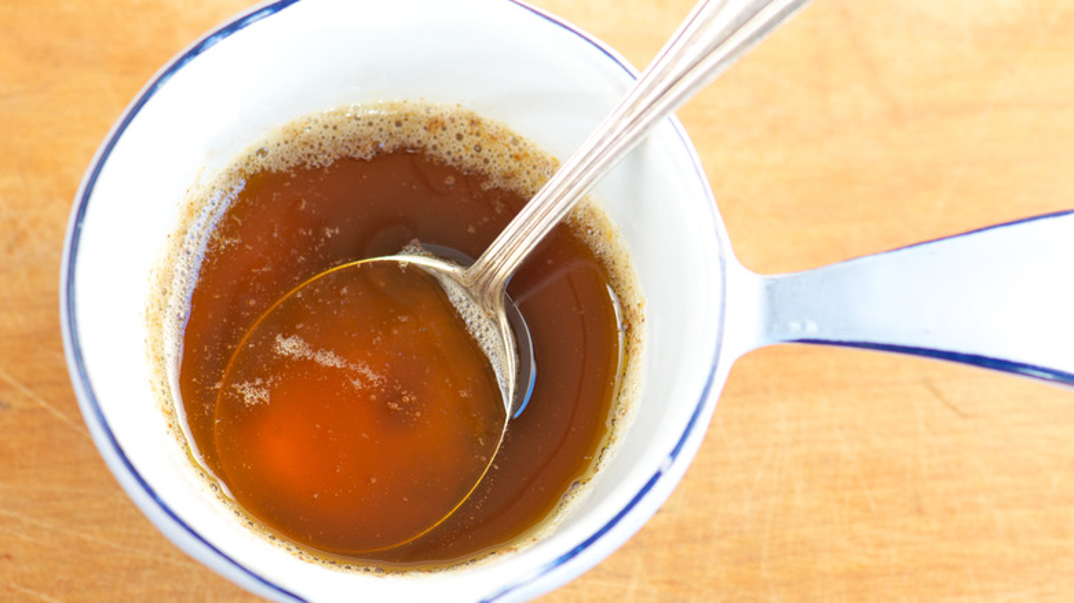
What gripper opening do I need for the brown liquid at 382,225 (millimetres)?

~71 millimeters

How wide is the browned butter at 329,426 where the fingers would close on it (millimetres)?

~75 millimeters

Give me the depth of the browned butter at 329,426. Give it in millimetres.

~198 millimeters

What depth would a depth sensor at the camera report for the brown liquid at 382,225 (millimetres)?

~209 millimeters

